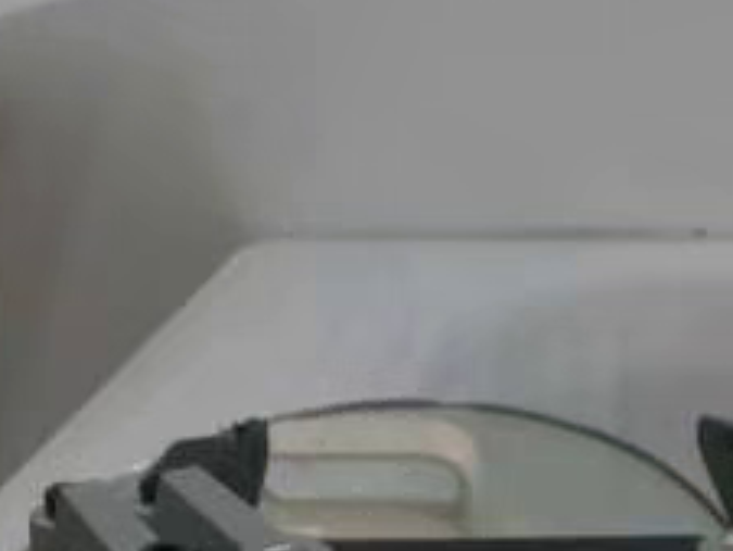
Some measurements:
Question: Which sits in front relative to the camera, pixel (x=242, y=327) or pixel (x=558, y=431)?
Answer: Should be pixel (x=558, y=431).

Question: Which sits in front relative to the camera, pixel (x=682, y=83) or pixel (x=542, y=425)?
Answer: Should be pixel (x=542, y=425).

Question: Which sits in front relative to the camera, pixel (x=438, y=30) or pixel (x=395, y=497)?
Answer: Should be pixel (x=395, y=497).

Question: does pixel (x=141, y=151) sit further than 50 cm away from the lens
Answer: Yes.

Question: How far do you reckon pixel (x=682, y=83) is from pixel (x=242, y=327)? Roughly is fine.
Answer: roughly 33 cm

